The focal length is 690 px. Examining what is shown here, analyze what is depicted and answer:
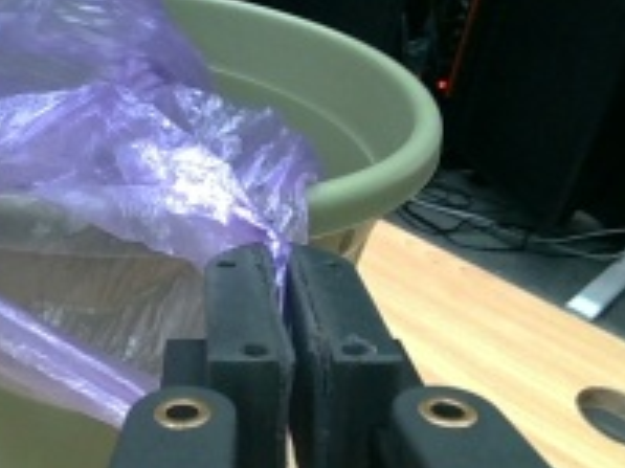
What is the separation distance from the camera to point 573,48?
173.0 centimetres

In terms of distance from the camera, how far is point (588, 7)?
168.2 centimetres

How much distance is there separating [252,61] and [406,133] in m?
0.107

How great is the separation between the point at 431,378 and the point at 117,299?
0.333 m

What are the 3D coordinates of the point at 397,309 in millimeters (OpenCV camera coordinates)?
(56, 52, 479)

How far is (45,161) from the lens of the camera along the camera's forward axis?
0.109 m

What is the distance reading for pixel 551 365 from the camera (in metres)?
0.460

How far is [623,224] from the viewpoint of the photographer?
80.39 inches

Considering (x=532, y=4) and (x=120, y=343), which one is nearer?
(x=120, y=343)

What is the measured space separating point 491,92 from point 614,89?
424 millimetres

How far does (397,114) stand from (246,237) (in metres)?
0.133

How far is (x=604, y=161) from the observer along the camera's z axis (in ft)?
6.274

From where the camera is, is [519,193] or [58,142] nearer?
[58,142]

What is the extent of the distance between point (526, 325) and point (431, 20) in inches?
65.31

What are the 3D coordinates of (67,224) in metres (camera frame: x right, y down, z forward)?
(-0.039, -0.002, 0.104)

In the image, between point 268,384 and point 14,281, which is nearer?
point 268,384

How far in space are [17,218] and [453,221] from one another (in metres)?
2.005

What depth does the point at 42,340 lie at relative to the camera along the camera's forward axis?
108mm

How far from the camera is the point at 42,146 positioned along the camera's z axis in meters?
0.110

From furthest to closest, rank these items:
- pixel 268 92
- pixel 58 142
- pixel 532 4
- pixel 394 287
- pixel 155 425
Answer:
pixel 532 4 → pixel 394 287 → pixel 268 92 → pixel 58 142 → pixel 155 425

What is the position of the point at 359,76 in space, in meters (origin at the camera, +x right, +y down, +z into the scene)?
(0.017, -0.059, 0.265)

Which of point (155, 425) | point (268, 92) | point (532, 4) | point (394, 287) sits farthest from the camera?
point (532, 4)

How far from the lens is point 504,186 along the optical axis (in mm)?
1988
